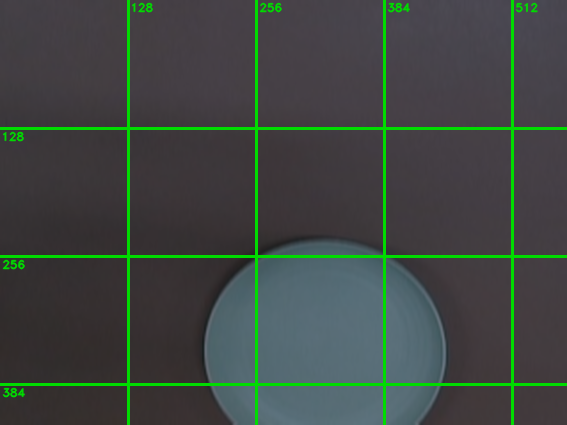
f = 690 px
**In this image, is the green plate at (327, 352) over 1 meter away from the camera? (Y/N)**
N.

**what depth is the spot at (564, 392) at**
0.640 meters.

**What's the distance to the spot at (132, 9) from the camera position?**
0.607 meters.

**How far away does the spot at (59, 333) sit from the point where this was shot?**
0.687 meters.

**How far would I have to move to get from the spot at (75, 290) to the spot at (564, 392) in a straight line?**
0.480 meters.

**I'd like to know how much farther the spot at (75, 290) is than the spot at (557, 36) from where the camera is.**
0.108 meters.

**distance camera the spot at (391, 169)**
0.611 meters.

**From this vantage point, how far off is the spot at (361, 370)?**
0.649 meters.

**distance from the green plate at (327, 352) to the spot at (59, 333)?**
0.258 meters.

